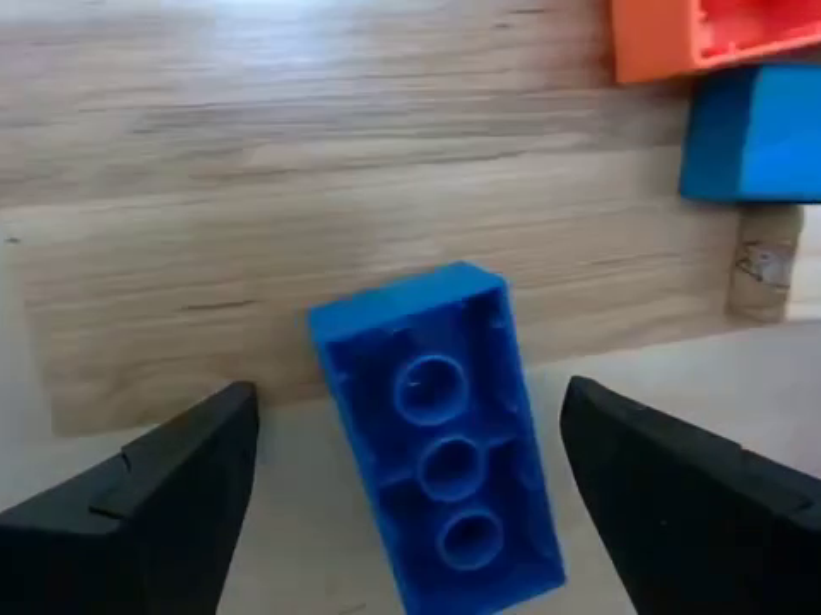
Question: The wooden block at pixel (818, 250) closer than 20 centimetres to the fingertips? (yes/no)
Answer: yes

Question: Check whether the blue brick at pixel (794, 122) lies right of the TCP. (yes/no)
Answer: yes

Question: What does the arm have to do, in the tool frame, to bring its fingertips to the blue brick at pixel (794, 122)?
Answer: 7.5 centimetres right, then 5.4 centimetres up, then 1.7 centimetres forward

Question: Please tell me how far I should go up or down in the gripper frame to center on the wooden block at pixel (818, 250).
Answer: 2.9 centimetres up

